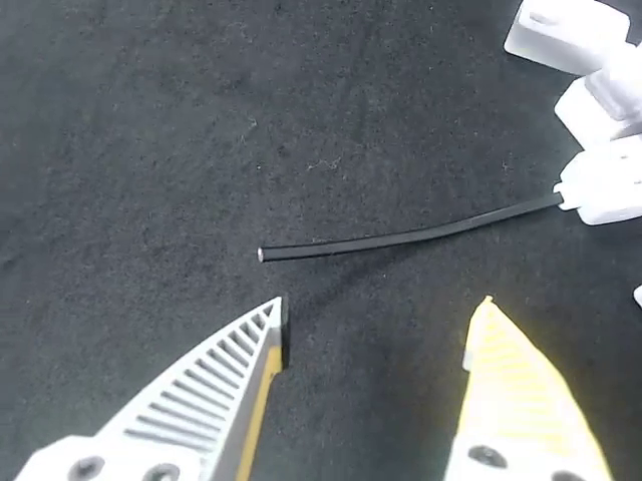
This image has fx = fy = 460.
Along the camera's viewing axis, the spot at pixel 490,220 is 19.1 cm out.
Comparing the spot at pixel 491,85 and the spot at pixel 227,339, the smaller distance from the camera belongs to the spot at pixel 227,339.
Measured in 3D, the distance from the spot at pixel 227,339 to the spot at pixel 421,391 is 9.5 cm.
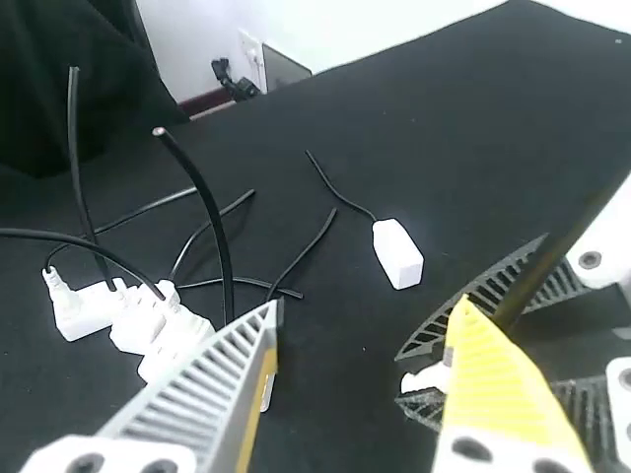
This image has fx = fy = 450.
Along the camera's viewing axis, the spot at pixel 16,338 is 31.1 cm out.
Comparing the spot at pixel 525,111 and the spot at pixel 148,263, the smaller distance from the camera belongs to the spot at pixel 148,263.
Measured in 3D, the distance from the spot at pixel 143,190 to the spot at pixel 148,263 is 8.2 cm.
